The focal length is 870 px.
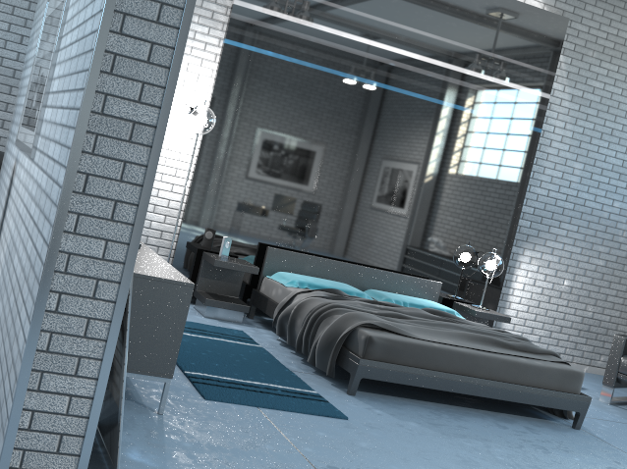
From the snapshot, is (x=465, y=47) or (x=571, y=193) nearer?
(x=465, y=47)

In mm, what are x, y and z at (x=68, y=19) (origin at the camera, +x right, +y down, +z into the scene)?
(-1196, -1053, 4149)

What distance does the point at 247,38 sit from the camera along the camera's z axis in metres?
7.60

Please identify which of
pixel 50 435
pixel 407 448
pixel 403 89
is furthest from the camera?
pixel 403 89

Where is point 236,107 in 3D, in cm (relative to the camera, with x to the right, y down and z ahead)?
(-68, -113, 765)

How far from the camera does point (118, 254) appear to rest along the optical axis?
3.08 meters

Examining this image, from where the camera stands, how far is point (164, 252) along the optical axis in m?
7.75

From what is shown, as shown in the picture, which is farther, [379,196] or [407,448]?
[379,196]

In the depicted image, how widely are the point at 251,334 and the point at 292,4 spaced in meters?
2.95

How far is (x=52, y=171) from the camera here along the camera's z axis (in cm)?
342

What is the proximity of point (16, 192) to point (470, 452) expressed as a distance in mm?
3029

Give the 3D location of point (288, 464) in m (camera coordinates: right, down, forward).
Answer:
(-0.12, 1.08, 4.12)

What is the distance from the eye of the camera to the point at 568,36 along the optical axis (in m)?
9.02

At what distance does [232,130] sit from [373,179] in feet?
4.83

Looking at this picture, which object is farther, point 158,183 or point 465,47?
point 465,47

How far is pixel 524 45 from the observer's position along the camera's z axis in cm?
867

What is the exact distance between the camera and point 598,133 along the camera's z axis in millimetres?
9331

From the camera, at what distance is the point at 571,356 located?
9608 millimetres

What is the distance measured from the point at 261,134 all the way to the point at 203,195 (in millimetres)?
759

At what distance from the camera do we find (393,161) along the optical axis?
27.3 ft

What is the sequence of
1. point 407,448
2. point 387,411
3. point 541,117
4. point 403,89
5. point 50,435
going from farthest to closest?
point 541,117
point 403,89
point 387,411
point 407,448
point 50,435

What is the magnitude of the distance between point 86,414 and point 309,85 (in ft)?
17.1

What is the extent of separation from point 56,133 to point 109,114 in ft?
2.22
